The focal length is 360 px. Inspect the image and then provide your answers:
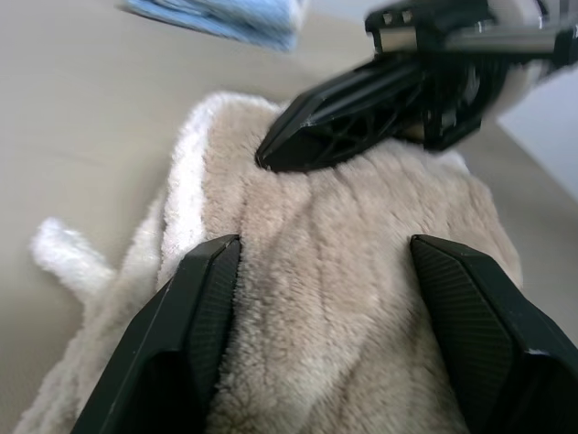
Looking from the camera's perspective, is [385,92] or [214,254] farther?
[385,92]

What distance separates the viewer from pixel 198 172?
12.0 cm

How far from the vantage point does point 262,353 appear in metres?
0.074

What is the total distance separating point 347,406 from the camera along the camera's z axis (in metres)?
0.071

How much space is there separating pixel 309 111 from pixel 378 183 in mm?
35

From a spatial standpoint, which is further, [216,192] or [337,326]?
[216,192]

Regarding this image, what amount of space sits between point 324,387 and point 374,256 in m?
0.038

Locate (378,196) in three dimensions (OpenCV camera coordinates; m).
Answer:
(0.030, -0.007, 0.122)

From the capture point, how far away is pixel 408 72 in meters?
0.136

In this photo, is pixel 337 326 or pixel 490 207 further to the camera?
pixel 490 207

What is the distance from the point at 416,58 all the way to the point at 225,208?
0.310ft

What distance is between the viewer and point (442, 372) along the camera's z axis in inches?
3.07

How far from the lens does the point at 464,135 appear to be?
154 mm

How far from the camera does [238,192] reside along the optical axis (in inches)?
4.60

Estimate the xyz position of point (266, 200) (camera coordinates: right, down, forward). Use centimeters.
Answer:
(-0.7, -0.5, 11.4)

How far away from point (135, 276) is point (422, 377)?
0.074m

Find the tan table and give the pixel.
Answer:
(78,114)

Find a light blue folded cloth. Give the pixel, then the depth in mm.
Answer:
[225,15], 366 mm

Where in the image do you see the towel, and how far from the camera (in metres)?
(317, 272), 0.088 metres

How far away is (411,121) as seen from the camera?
0.147m
